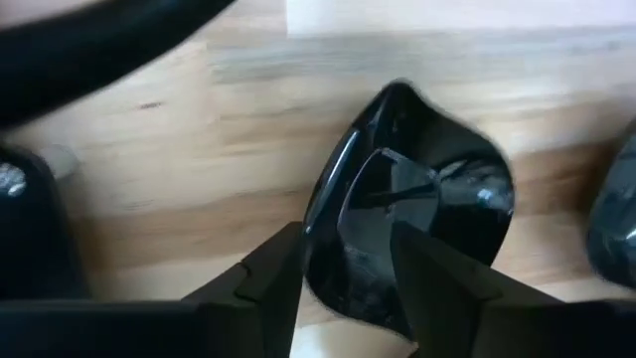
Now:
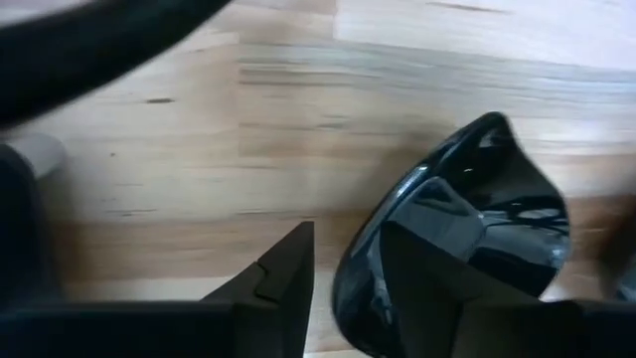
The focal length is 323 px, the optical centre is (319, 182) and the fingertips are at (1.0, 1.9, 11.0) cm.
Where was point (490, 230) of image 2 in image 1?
[444, 183]
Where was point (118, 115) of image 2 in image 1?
[117, 121]
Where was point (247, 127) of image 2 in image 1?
[227, 120]
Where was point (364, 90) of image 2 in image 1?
[320, 76]
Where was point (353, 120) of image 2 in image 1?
[315, 103]
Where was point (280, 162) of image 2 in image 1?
[259, 147]
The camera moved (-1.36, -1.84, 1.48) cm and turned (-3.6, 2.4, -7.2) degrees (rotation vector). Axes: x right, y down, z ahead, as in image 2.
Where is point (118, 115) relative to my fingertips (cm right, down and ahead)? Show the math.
Match in image 1: (117, 121)
Lens distortion: small
Without the rotation = (117, 121) rotated by (3.6, -2.4, 7.2) degrees = (105, 71)
Shift in y = 71 - 115 = -44 px
Pixels from centre = 71 - 182 = -111 px
Depth = (focal length * move down - pixels from centre * move ahead) / shift = (323 * (-1.84) - (-111) * 1.48) / (-44) = (-594.32 - (-164.28)) / (-44) = -430.04 / (-44) = 9.8 cm
Right of the camera = (x - centre x) * depth / focal length = (118 - 319) * 9.8 / 323 = -6.1 cm
Down from the camera = (y - centre y) * depth / focal length = (115 - 182) * 9.8 / 323 = -2.0 cm
Offset = (right, down, depth) - fingertips = (-6.1, -2.0, 9.8) - (1.0, 1.9, 11.0) = (-7.1, -3.9, -1.2) cm
Between the fingers? no
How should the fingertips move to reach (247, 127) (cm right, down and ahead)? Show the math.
Match in image 1: (227, 120)
Lens distortion: small
Without the rotation = (227, 120) rotated by (3.6, -2.4, 7.2) degrees = (221, 86)
Shift in y = 86 - 127 = -41 px
Pixels from centre = 86 - 182 = -96 px
Depth = (focal length * move down - pixels from centre * move ahead) / shift = (323 * (-1.84) - (-96) * 1.48) / (-41) = (-594.32 - (-142.08)) / (-41) = -452.24 / (-41) = 11.0 cm
Right of the camera = (x - centre x) * depth / focal length = (247 - 319) * 11.0 / 323 = -2.5 cm
Down from the camera = (y - centre y) * depth / focal length = (127 - 182) * 11.0 / 323 = -1.9 cm
Offset = (right, down, depth) - fingertips = (-2.5, -1.9, 11.0) - (1.0, 1.9, 11.0) = (-3.5, -3.8, 0.0) cm
Between the fingers? no
